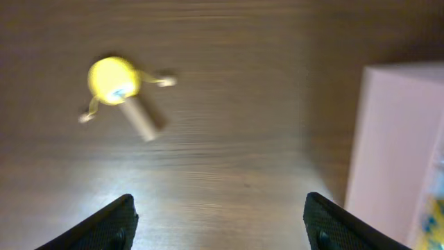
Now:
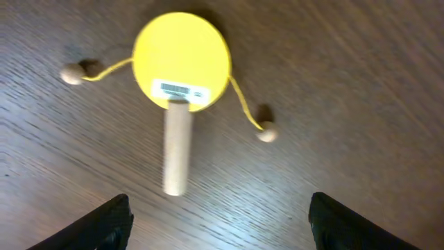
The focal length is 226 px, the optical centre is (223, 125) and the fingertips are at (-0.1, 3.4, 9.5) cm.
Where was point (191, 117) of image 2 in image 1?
[135, 99]
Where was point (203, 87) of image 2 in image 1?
[127, 82]
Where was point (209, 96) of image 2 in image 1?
[132, 85]
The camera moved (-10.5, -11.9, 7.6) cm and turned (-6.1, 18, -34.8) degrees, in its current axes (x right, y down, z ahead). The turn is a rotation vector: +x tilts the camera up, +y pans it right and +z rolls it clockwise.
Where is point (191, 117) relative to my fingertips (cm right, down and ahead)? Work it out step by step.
Same point in image 1: (135, 99)
Lens distortion: small
Corrected for the turn = (135, 99) rotated by (6.1, -18, 34.8) degrees = (87, -11)
Parallax in y = -11 - 117 = -128 px
Pixels from centre = -11 - 125 = -136 px
Depth = (focal length * move down - pixels from centre * move ahead) / parallax = (226 * (-11.9) - (-136) * 7.6) / (-128) = (-2689.4 - (-1033.6)) / (-128) = -1655.8 / (-128) = 12.9 cm
Right of the camera = (x - centre x) * depth / focal length = (191 - 223) * 12.9 / 226 = -1.8 cm
Down from the camera = (y - centre y) * depth / focal length = (117 - 125) * 12.9 / 226 = -0.5 cm
Offset = (right, down, depth) - fingertips = (-1.8, -0.5, 12.9) - (-0.1, 3.4, 9.5) = (-1.7, -3.9, 3.4) cm
Between the fingers? no
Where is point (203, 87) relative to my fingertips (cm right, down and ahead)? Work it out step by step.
Same point in image 1: (127, 82)
Lens distortion: small
Corrected for the turn = (127, 82) rotated by (6.1, -18, 34.8) degrees = (89, -36)
Parallax in y = -36 - 87 = -123 px
Pixels from centre = -36 - 125 = -161 px
Depth = (focal length * move down - pixels from centre * move ahead) / parallax = (226 * (-11.9) - (-161) * 7.6) / (-123) = (-2689.4 - (-1223.6)) / (-123) = -1465.8 / (-123) = 11.9 cm
Right of the camera = (x - centre x) * depth / focal length = (203 - 223) * 11.9 / 226 = -1.1 cm
Down from the camera = (y - centre y) * depth / focal length = (87 - 125) * 11.9 / 226 = -2.0 cm
Offset = (right, down, depth) - fingertips = (-1.1, -2.0, 11.9) - (-0.1, 3.4, 9.5) = (-1.0, -5.4, 2.4) cm
Between the fingers? no
